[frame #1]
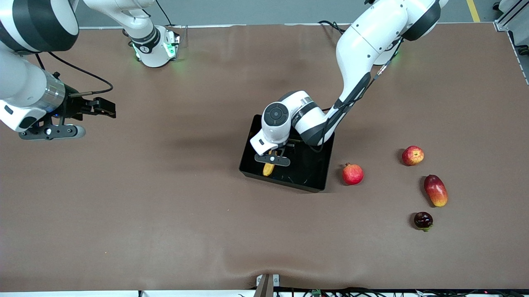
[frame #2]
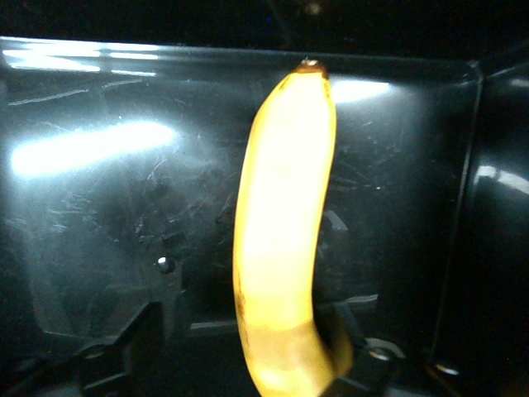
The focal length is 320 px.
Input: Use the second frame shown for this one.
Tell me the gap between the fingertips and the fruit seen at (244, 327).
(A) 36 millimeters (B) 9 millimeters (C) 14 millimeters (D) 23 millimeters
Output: A
